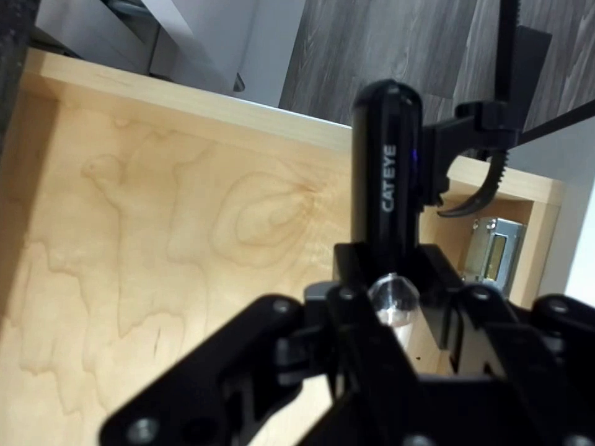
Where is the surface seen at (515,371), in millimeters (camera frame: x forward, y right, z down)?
(88, 42, 29)

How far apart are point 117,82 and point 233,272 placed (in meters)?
0.14

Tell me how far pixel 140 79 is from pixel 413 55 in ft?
3.00

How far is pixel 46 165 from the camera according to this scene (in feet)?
1.09

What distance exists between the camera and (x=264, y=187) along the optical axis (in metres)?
0.32

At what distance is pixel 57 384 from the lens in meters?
0.33

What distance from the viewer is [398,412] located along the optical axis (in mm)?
76

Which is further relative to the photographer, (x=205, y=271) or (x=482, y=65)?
(x=482, y=65)

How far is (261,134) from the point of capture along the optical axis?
24.9 cm

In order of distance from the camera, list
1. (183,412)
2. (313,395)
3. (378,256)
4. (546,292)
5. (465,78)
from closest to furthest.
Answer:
(183,412)
(378,256)
(546,292)
(313,395)
(465,78)

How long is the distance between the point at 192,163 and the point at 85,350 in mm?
153

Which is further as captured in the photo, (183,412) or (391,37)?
(391,37)

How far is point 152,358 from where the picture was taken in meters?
0.32

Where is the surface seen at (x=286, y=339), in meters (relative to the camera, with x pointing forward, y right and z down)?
(0.110, -0.003, 0.028)

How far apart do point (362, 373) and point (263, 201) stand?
0.775ft

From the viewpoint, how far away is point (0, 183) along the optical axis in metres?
0.33

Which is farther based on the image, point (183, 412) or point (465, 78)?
point (465, 78)

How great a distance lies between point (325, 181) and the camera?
0.31 m

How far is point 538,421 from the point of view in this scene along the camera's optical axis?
2.89 inches

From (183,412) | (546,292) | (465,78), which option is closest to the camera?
(183,412)

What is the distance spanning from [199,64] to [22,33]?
13.1cm

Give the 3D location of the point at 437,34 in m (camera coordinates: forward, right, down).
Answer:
(1.035, 0.320, -0.431)

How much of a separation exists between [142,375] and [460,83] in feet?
3.13
